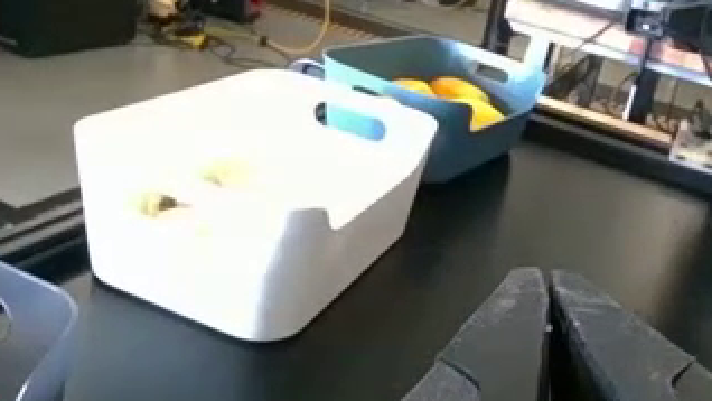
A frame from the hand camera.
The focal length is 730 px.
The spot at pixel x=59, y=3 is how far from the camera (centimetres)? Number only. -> 333.5
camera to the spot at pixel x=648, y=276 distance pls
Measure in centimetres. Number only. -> 49.8
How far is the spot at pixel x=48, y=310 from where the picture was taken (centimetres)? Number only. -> 26.3
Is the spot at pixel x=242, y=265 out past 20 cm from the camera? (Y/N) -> Y.
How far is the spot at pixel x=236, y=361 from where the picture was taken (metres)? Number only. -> 0.361
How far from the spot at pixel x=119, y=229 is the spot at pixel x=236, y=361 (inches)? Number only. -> 3.4
